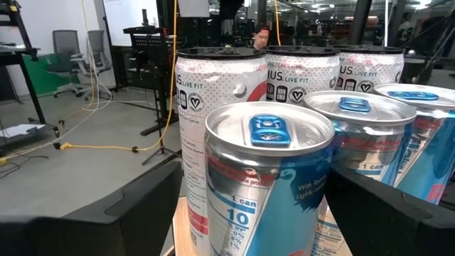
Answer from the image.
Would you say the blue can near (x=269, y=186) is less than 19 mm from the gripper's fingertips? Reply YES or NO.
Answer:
NO.
